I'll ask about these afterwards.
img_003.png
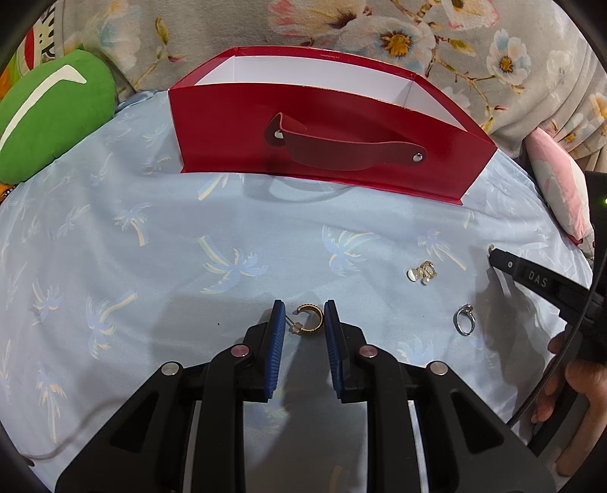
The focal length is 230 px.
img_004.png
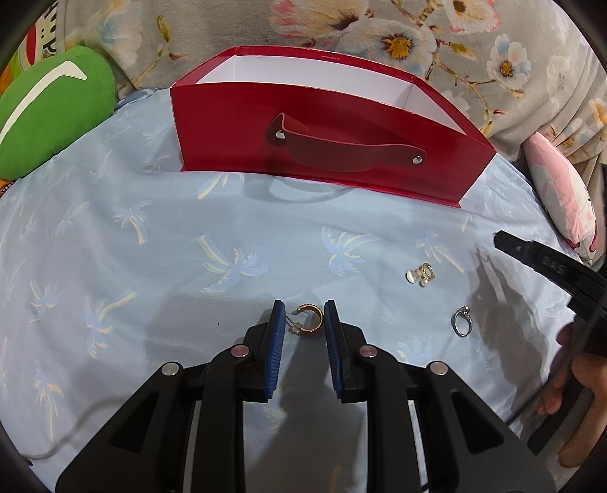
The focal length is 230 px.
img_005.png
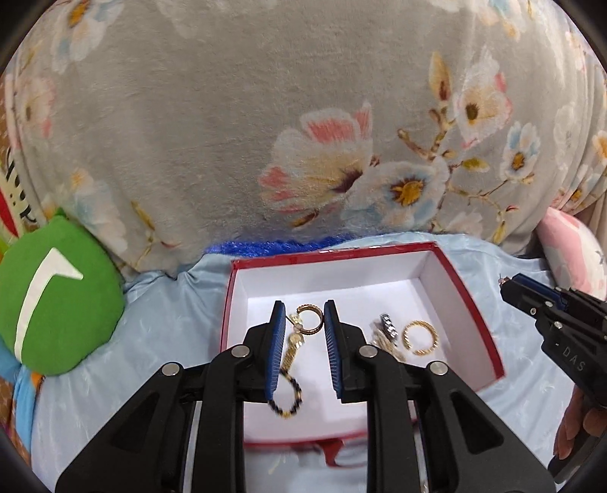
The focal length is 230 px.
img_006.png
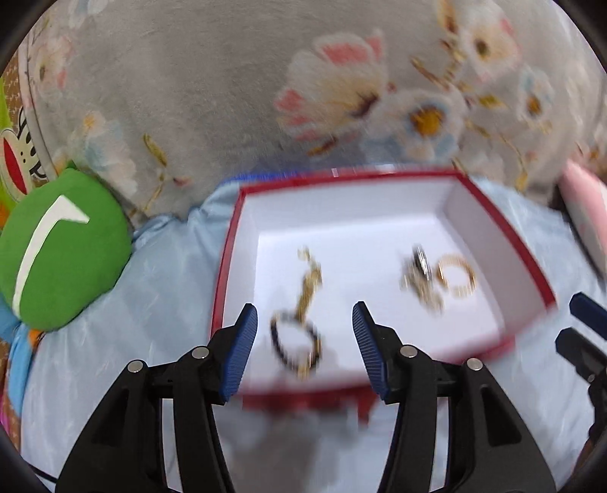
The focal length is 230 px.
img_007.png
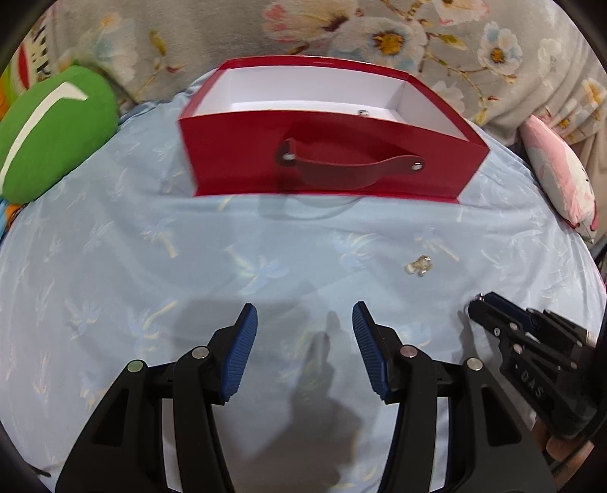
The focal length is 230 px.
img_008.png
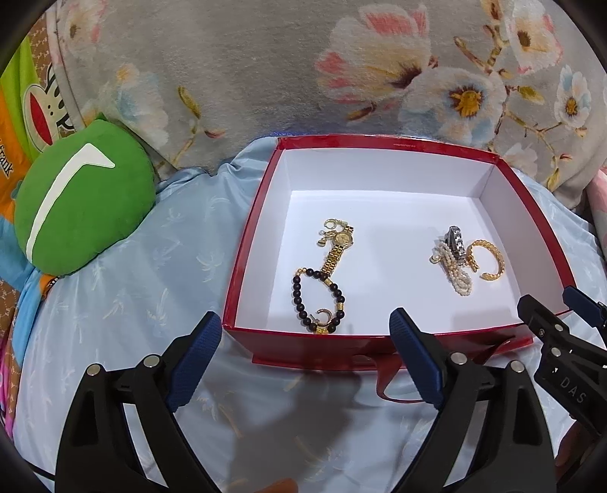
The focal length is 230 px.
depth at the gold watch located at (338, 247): 26.9 centimetres
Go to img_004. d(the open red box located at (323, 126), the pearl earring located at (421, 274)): 14.1 centimetres
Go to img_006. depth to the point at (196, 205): 41.8 centimetres
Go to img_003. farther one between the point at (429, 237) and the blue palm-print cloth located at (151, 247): the point at (429, 237)
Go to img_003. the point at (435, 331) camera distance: 13.1 centimetres
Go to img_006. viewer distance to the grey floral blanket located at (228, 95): 28.0 centimetres
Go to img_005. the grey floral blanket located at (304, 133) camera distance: 29.6 centimetres
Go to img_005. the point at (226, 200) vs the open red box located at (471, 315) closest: the open red box located at (471, 315)
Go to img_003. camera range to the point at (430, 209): 21.6 centimetres
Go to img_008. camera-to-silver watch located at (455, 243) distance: 23.2 centimetres
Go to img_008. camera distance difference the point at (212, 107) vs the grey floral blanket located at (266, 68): 4.6 centimetres
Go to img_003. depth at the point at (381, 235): 18.1 centimetres
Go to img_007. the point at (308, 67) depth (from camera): 31.4 centimetres
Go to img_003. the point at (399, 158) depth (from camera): 19.2 centimetres
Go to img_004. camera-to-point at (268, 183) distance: 19.7 centimetres
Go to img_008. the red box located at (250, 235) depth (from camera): 18.8 centimetres
